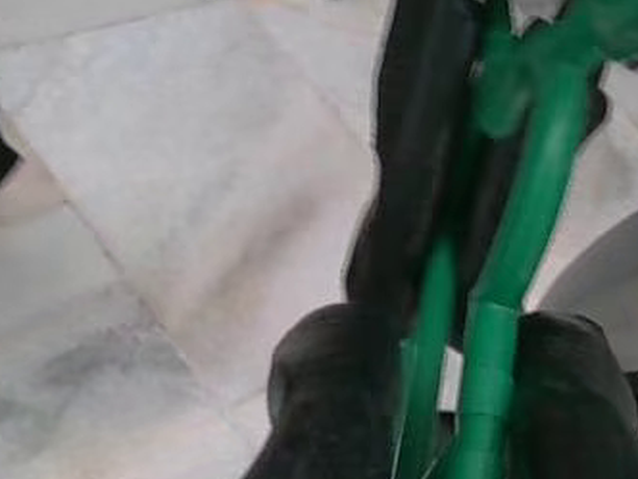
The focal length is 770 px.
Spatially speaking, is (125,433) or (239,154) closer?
(125,433)

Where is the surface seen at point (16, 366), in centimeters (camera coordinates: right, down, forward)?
(-31.2, 13.2, 81.6)

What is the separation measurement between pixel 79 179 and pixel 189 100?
0.159m

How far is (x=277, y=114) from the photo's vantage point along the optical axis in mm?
956

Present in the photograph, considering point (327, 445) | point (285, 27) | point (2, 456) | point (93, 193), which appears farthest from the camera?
point (285, 27)

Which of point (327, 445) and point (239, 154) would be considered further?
point (239, 154)

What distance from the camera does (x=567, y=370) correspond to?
7.8 centimetres

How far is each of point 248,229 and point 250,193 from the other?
0.151ft

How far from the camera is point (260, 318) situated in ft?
2.780

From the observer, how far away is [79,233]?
88.3cm

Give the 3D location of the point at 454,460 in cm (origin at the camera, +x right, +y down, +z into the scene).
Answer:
(1.4, 2.3, 7.7)

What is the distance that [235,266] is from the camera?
872 millimetres

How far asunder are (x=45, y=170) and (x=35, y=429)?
0.297 m

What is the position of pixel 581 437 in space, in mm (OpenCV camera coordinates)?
(24, 18, 68)

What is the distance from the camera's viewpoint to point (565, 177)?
0.078m

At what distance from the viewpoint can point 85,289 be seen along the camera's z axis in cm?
85.5

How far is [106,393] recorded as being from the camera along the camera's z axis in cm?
80.6

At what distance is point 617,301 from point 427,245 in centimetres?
24.8

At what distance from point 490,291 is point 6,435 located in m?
0.798

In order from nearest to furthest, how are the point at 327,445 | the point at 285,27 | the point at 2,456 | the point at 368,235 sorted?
1. the point at 327,445
2. the point at 368,235
3. the point at 2,456
4. the point at 285,27

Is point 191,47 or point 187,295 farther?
point 191,47

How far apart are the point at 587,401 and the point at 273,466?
0.031 m

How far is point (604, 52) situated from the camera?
7.6 centimetres
